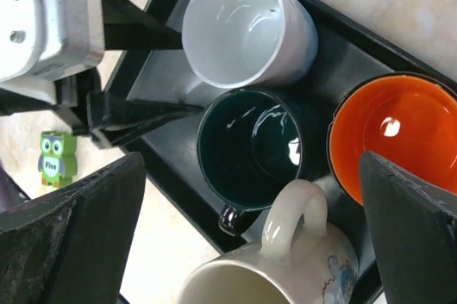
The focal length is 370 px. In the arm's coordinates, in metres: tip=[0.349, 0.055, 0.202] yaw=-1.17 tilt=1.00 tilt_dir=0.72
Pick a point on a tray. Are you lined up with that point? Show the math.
Tray: pixel (378, 42)
Spot straight below the gripper: (323, 149)
Error right in the picture ≈ 0.026 m
Error up in the picture ≈ 0.080 m
Picture right, in the arm's axes = (cos(yaw), sin(yaw)) = (cos(-1.17), sin(-1.17)) = (0.390, -0.921)
Picture up, in the arm's axes = (-sin(yaw), cos(yaw)) = (0.921, 0.390)
Move = error right × picture right + error up × picture up = 0.026 × (0.390, -0.921) + 0.080 × (0.921, 0.390) = (0.084, 0.007) m
Target = tip + move = (0.349, 0.055) + (0.084, 0.007) = (0.433, 0.062) m
Distance to move = √(0.084² + 0.007²) = 0.084 m
Lined up (within 0.02 m)? 0.084 ≥ 0.02, so no
